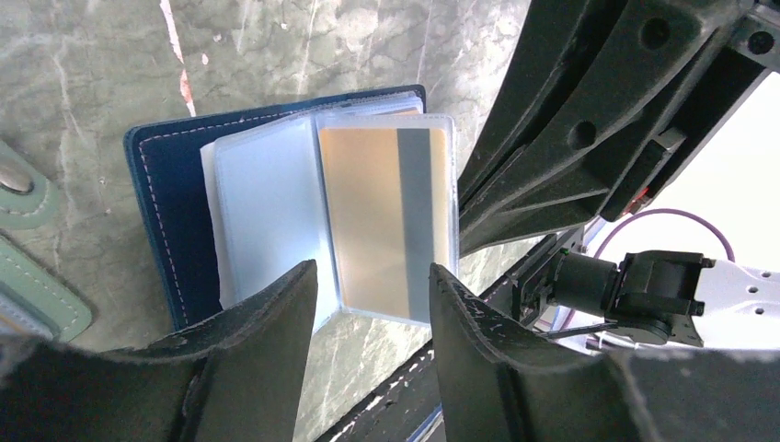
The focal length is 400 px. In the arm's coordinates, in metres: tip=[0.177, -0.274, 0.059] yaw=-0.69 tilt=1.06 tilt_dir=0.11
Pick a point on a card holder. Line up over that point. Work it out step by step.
Card holder: pixel (164, 145)
Going straight down, the gripper lands at: (312, 252)
Gap right in the picture ≈ -0.052 m
Gap up in the picture ≈ 0.045 m
Picture right, in the arm's axes = (cos(yaw), sin(yaw)) = (cos(-0.69), sin(-0.69)) = (0.771, -0.637)
Picture up, in the arm's axes = (-sin(yaw), cos(yaw)) = (0.637, 0.771)
Move = gap right × picture right + gap up × picture up = -0.052 × (0.771, -0.637) + 0.045 × (0.637, 0.771) = (-0.011, 0.068) m
Target = tip + move = (0.177, -0.274) + (-0.011, 0.068) = (0.166, -0.206) m
Distance to move = √((-0.011)² + 0.068²) = 0.069 m
Already lined up (within 0.02 m)? 0.069 ≥ 0.02, so no
